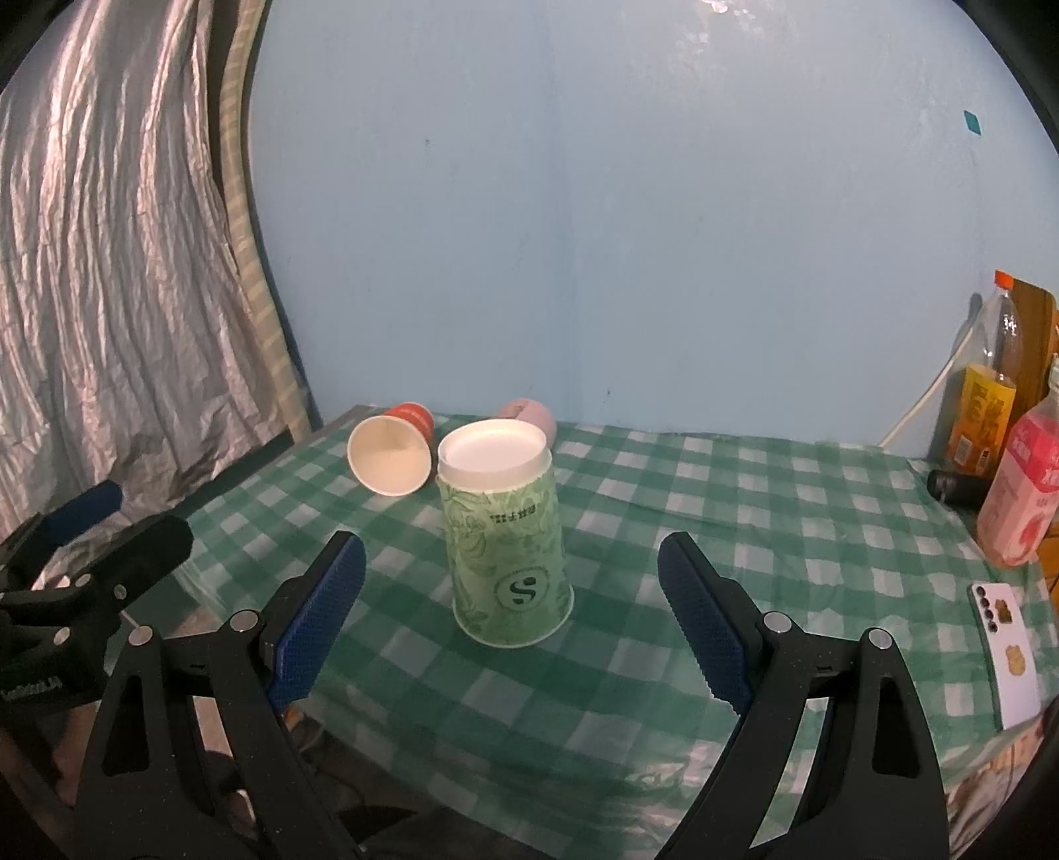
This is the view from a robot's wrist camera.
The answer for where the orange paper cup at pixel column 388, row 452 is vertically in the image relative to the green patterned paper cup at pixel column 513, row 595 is up.
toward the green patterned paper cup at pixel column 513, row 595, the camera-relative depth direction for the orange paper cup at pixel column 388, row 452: closer
